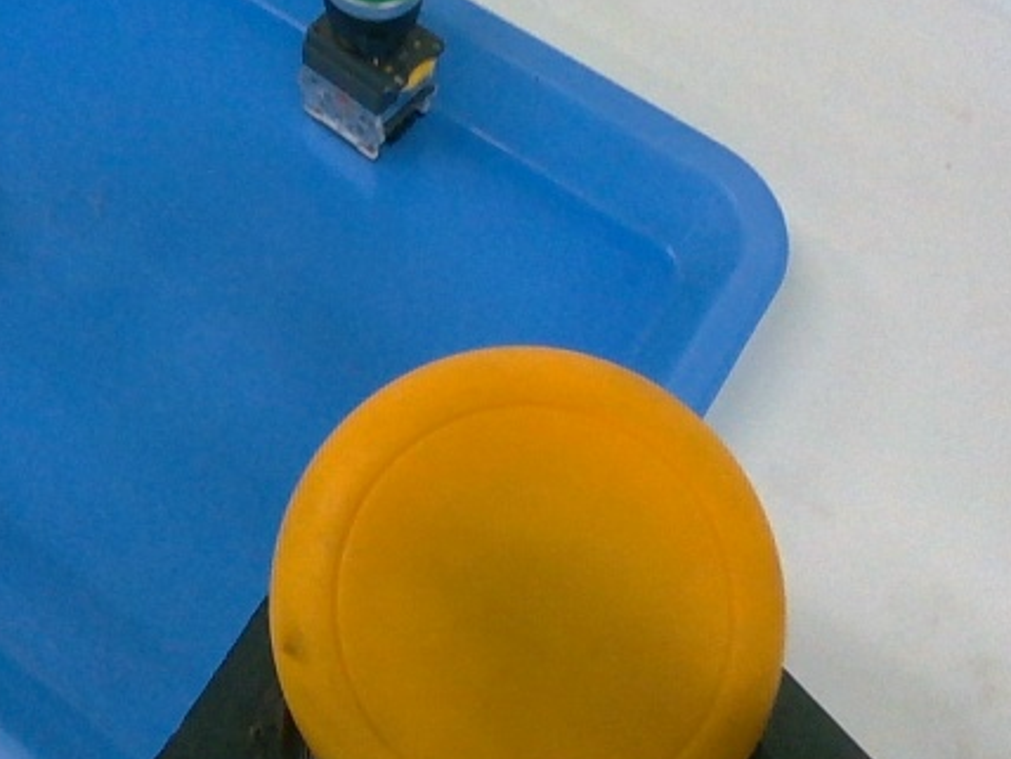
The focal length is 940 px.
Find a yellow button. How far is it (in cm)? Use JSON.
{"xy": [527, 589], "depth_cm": 7.0}
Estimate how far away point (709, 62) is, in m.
0.350
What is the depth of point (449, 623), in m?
0.070
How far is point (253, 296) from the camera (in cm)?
29.4
